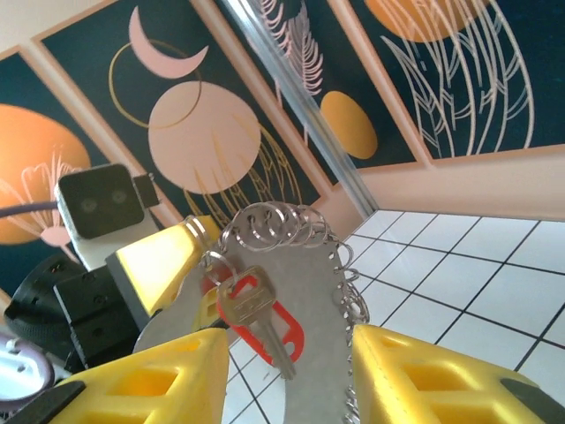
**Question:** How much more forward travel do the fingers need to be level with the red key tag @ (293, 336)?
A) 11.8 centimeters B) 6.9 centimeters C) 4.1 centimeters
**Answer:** C

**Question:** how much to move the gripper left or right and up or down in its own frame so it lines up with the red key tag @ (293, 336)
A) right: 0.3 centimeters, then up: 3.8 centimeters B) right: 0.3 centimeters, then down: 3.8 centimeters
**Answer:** B

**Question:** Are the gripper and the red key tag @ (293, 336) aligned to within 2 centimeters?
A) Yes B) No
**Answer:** B

